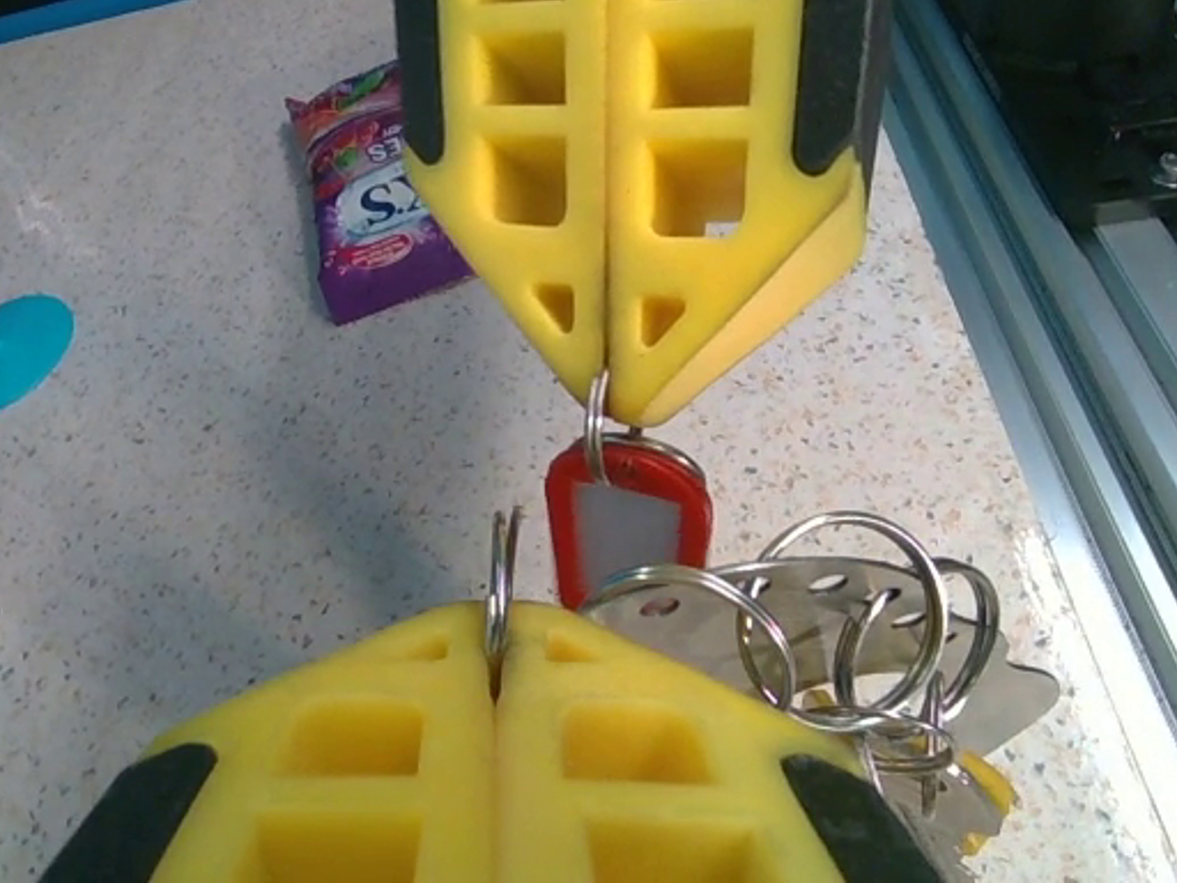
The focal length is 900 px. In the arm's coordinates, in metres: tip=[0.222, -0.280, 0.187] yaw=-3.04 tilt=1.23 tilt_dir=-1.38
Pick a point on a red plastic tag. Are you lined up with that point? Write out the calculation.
Red plastic tag: at (647, 516)
Spot straight below the gripper: below the image
Offset right in the image ≈ 0.016 m
Offset up in the image ≈ 0.021 m
Image right, in the arm's axes = (cos(yaw), sin(yaw)) = (cos(-3.04), sin(-3.04)) = (-0.995, -0.101)
Image up, in the arm's axes = (-sin(yaw), cos(yaw)) = (0.101, -0.995)
Move = offset right × image right + offset up × image up = 0.016 × (-0.995, -0.101) + 0.021 × (0.101, -0.995) = (-0.014, -0.023) m
New position = tip + move = (0.222, -0.280) + (-0.014, -0.023) = (0.208, -0.303) m
Length of the move = √((-0.014)² + (-0.023)²) = 0.027 m
Lined up (within 0.02 m)? 0.027 ≥ 0.02, so no
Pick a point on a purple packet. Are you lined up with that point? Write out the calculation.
Purple packet: at (385, 251)
Spot straight below the gripper: below the image
Offset right in the image ≈ -0.089 m
Offset up in the image ≈ 0.246 m
Image right, in the arm's axes = (cos(yaw), sin(yaw)) = (cos(-3.04), sin(-3.04)) = (-0.995, -0.101)
Image up, in the arm's axes = (-sin(yaw), cos(yaw)) = (0.101, -0.995)
Move = offset right × image right + offset up × image up = -0.089 × (-0.995, -0.101) + 0.246 × (0.101, -0.995) = (0.113, -0.236) m
New position = tip + move = (0.222, -0.280) + (0.113, -0.236) = (0.335, -0.516) m
Length of the move = √(0.113² + (-0.236)²) = 0.262 m
Lined up (within 0.02 m)? 0.262 ≥ 0.02, so no
